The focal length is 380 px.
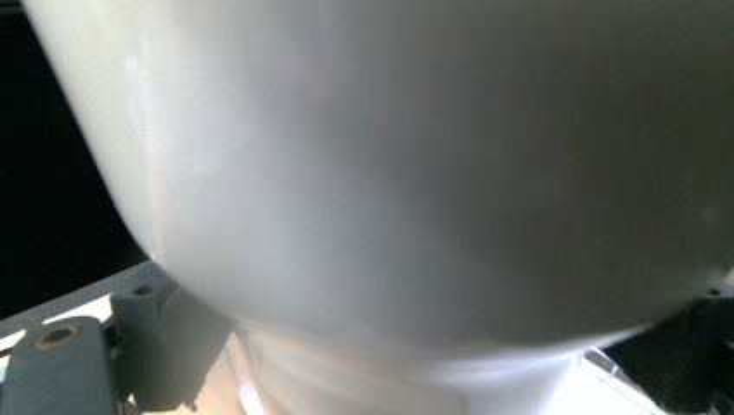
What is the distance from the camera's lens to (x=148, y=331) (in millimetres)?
68

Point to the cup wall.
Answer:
(416,163)
